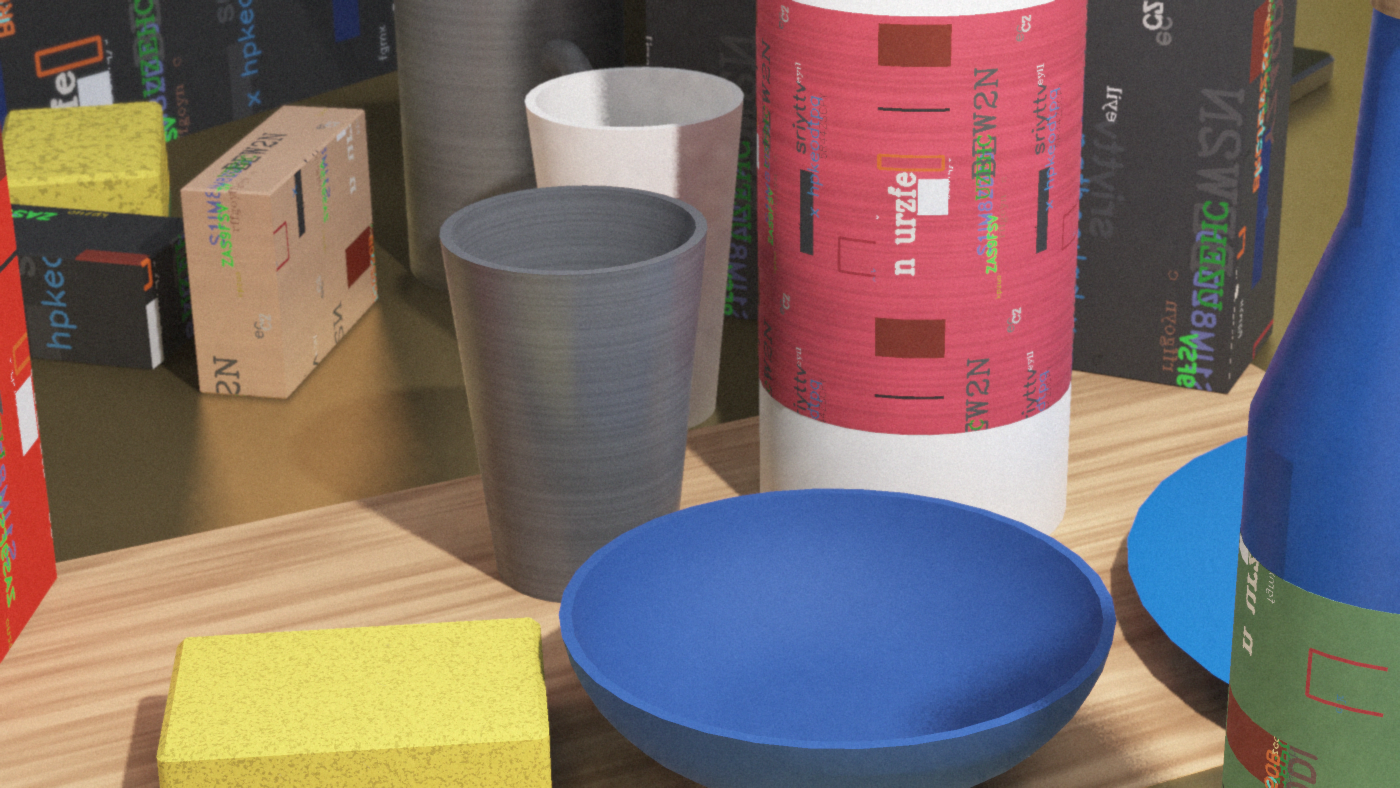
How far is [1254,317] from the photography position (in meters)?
0.847

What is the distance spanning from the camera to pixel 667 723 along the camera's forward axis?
0.578 m

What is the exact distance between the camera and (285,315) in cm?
83.3

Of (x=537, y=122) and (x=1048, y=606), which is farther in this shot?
(x=537, y=122)

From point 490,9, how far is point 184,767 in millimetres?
358

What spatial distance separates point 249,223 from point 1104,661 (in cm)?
33.5

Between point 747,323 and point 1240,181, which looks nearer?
point 1240,181

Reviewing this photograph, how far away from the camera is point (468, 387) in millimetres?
697

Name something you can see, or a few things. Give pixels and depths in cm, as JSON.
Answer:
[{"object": "box", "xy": [280, 250], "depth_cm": 82.4}, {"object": "bowl", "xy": [837, 639], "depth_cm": 67.3}]

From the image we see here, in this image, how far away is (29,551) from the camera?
2.300ft

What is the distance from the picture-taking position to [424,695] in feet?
2.011

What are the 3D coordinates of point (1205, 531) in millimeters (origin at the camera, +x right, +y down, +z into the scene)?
(137, 37, 714)

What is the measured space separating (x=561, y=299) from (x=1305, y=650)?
9.95 inches

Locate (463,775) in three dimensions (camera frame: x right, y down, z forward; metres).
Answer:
(-0.054, 0.087, 0.600)

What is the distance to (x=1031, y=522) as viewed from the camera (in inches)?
28.79

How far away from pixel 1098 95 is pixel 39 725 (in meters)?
0.370

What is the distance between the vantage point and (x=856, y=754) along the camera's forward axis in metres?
0.566

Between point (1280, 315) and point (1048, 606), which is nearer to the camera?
point (1048, 606)
